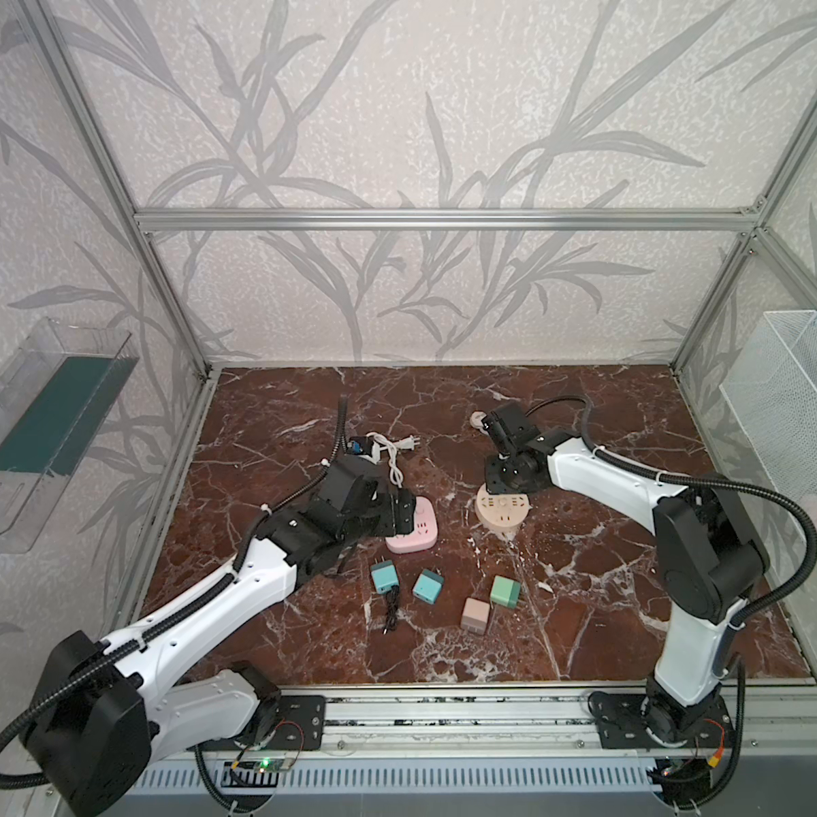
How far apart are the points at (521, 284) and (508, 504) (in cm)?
49.0
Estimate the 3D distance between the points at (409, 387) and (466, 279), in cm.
28.4
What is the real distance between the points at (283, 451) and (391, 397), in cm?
27.8
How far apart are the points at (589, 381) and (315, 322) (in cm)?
67.6
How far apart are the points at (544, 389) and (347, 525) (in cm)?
71.0
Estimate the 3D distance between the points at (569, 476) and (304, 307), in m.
0.753
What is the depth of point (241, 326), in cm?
119.2
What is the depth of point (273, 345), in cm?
124.0
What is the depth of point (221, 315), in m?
1.164
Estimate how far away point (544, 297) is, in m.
1.144
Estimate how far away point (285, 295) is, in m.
1.130
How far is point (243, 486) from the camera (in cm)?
102.7
